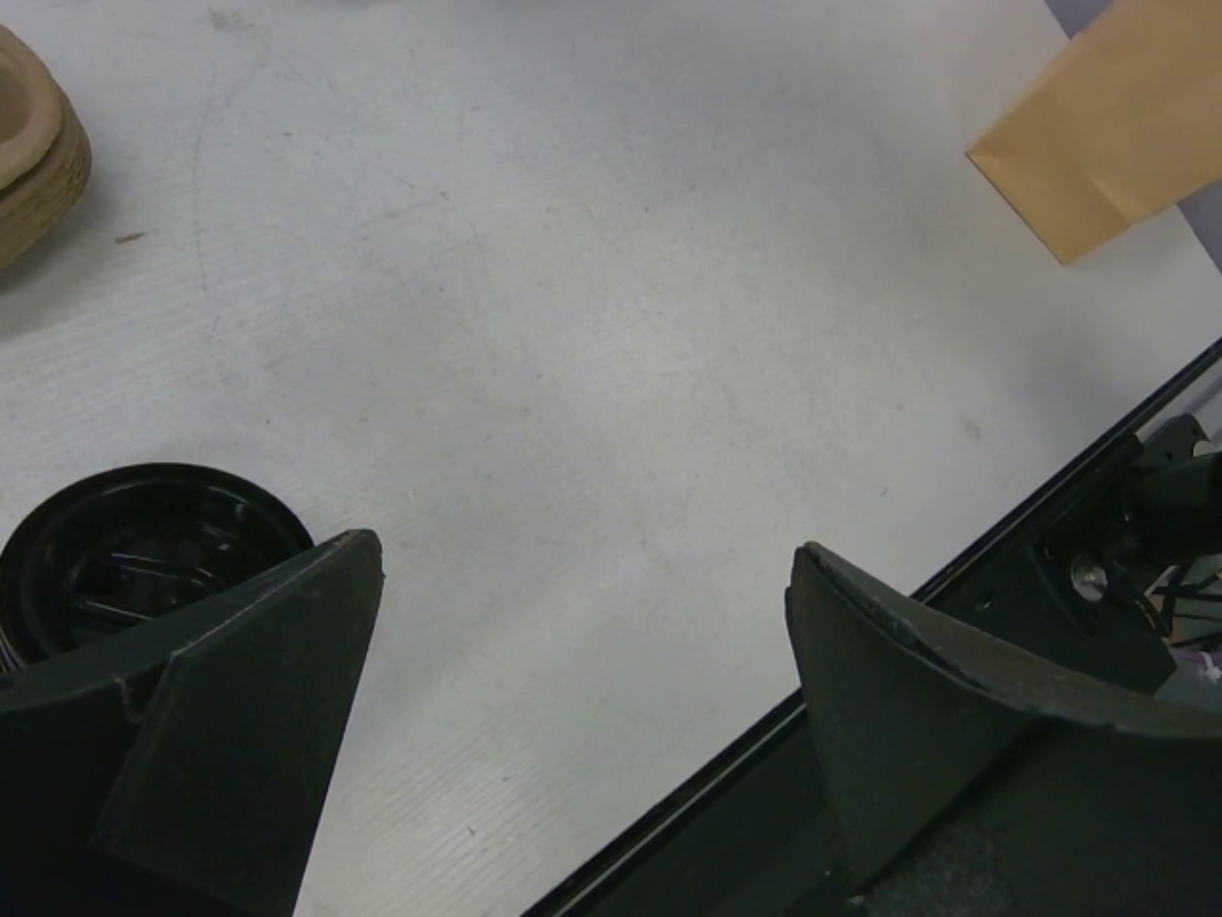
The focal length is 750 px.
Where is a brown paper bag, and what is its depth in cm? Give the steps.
Pixel: (1114, 134)
Edge pixels: (1066, 46), (1192, 190)
Size in pixels = √((1192 - 1066)² + (190 - 46)²) = 191 px
Physical size ≈ 12.0 cm
Depth = focal length · physical size / size in pixels = 750 · 12.0 / 191 = 47.1 cm
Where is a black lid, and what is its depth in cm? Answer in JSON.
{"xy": [138, 543], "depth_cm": 25.3}
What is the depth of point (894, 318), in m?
0.48
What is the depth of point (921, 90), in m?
0.54
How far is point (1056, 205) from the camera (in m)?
0.52
